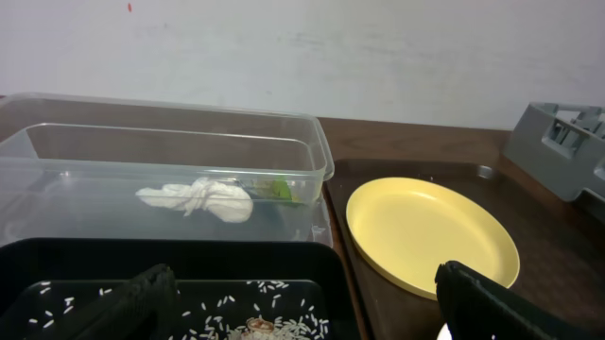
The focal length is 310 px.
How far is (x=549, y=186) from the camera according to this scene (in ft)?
1.591

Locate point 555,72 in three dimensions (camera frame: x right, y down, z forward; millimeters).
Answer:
(515, -202, 624)

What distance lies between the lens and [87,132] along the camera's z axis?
0.341 m

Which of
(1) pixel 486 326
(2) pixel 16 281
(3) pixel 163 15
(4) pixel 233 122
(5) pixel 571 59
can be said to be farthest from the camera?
(5) pixel 571 59

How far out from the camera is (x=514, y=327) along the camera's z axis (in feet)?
0.206

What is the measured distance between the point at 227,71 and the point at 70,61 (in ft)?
0.858

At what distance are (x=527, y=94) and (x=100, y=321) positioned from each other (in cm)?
80.0

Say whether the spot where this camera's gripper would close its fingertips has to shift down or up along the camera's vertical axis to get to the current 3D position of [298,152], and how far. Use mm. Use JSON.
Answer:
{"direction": "up", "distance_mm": 55}

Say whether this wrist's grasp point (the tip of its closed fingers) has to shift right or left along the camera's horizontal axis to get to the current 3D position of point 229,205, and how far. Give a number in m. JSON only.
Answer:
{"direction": "left", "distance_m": 0.064}

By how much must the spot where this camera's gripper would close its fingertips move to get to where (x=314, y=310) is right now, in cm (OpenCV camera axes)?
(0.9, 8.5, 16.5)

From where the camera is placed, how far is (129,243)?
9.77 inches

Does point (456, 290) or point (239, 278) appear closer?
point (456, 290)

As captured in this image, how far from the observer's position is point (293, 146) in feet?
1.226

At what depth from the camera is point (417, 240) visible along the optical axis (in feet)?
1.133

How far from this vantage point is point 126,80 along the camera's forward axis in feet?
1.780

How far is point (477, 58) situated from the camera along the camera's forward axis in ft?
1.936

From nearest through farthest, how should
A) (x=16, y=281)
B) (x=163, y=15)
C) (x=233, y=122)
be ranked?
(x=16, y=281) < (x=233, y=122) < (x=163, y=15)

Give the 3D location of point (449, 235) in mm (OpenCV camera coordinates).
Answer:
(170, 77, 360)

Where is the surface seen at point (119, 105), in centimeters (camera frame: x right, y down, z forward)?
(-20.1, -7.1, 33.1)

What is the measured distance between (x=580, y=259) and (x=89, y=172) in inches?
20.05

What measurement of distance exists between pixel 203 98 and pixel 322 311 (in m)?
0.453

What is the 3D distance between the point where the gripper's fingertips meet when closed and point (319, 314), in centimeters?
18.5

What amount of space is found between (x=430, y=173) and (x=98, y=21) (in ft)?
1.904

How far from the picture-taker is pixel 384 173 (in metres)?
0.455

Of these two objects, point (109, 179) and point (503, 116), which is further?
point (503, 116)

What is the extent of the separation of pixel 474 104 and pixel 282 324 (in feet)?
1.990

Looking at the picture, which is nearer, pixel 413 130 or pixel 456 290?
pixel 456 290
